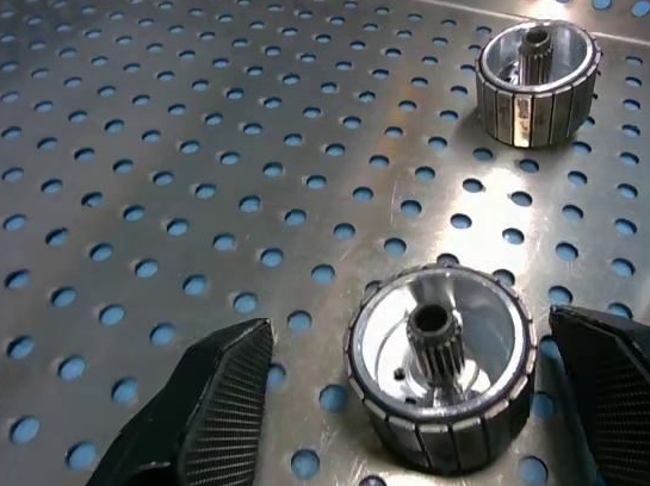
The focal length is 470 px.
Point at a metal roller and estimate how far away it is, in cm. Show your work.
Position in the image: (538, 69)
Opposite edges: (538, 22), (538, 145)
Size in the image = 145 − 22 = 123 px
Real size ≈ 3.7 cm
Distance from the camera = focal length × real size / size in the image = 470 × 3.7 / 123 = 14.1 cm
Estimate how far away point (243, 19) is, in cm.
20.2
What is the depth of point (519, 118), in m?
0.14
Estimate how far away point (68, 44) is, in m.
0.20
